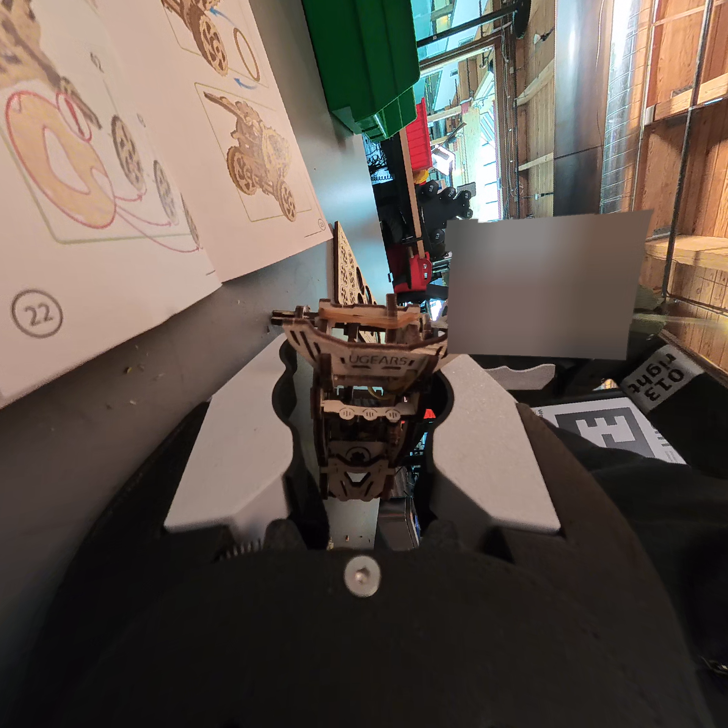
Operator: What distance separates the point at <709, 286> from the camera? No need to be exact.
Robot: 287cm
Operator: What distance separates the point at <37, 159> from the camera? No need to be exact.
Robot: 5cm
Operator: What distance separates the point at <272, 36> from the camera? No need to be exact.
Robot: 21cm
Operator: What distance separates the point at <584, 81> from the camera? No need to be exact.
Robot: 306cm
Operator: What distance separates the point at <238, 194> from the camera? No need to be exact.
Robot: 12cm
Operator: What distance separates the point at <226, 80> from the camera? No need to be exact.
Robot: 12cm
